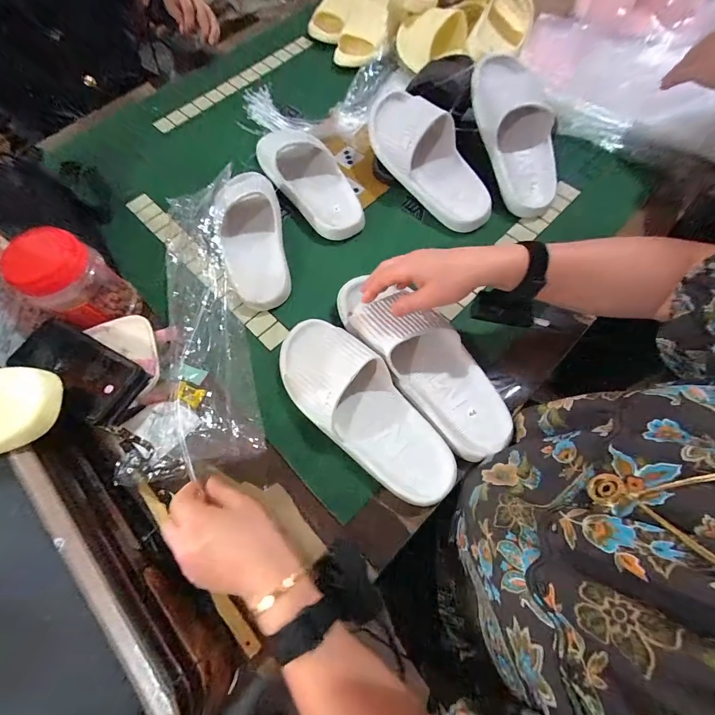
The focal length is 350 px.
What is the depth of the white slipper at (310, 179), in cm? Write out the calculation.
Edge pixels: (268, 132), (358, 234)
Physical size parallel to the image plane: about 22.8 cm
Apparent size = sqrt((358 - 268)^2 + (234 - 132)^2) = 136 px
Depth = focal length * physical size / apparent size = 350 * 22.8 / 136 = 58.7 cm
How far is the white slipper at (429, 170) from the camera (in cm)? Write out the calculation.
Edge pixels: (380, 98), (487, 221)
Physical size parallel to the image plane: about 26.1 cm
Apparent size = sqrt((487 - 380)^2 + (221 - 98)^2) = 163 px
Depth = focal length * physical size / apparent size = 350 * 26.1 / 163 = 56.0 cm
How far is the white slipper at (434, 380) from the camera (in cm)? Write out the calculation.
Edge pixels: (354, 278), (503, 448)
Physical size parallel to the image plane: about 29.0 cm
Apparent size = sqrt((503 - 354)^2 + (448 - 278)^2) = 226 px
Depth = focal length * physical size / apparent size = 350 * 29.0 / 226 = 44.9 cm
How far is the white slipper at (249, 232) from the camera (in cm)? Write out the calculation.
Edge pixels: (242, 173), (263, 310)
Physical size parallel to the image plane: about 21.5 cm
Apparent size = sqrt((263 - 242)^2 + (310 - 173)^2) = 139 px
Depth = focal length * physical size / apparent size = 350 * 21.5 / 139 = 54.1 cm
